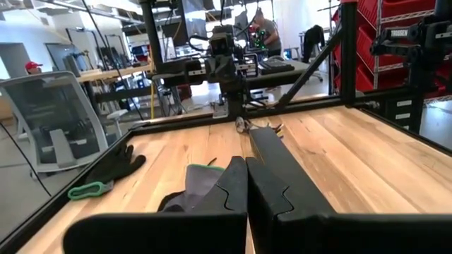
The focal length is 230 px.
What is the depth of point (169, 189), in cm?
41.9
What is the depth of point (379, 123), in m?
0.545
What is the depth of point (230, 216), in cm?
3.5
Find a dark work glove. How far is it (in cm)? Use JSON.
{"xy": [115, 166], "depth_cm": 51.9}
